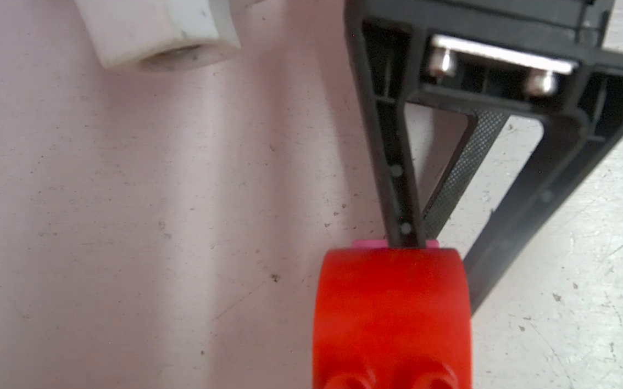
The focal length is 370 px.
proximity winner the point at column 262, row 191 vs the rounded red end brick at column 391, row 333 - The rounded red end brick at column 391, row 333.
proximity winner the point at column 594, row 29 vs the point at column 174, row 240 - The point at column 594, row 29.
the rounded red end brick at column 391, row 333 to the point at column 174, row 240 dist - 14.5 cm.
